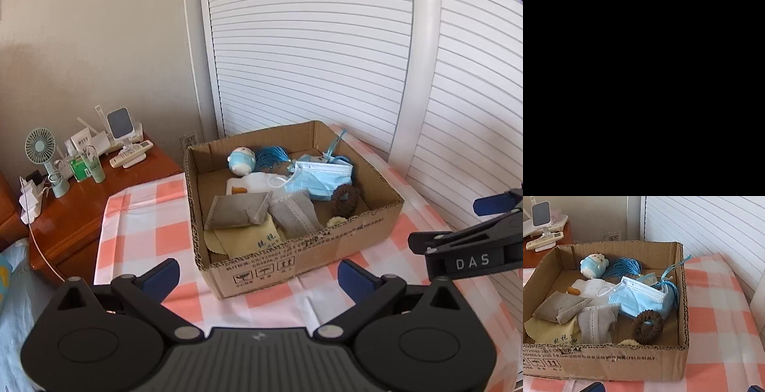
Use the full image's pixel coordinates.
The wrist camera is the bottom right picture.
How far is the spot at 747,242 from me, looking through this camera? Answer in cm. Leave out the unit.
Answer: 41.9
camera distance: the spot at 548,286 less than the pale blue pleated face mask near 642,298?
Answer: no
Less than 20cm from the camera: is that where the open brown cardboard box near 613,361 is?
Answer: no
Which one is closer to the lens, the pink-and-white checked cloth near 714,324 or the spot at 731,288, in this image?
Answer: pink-and-white checked cloth near 714,324
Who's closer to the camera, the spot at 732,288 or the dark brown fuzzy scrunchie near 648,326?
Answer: dark brown fuzzy scrunchie near 648,326
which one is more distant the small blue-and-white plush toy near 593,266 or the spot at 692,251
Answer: spot at 692,251
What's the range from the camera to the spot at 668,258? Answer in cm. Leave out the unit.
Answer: 43.0
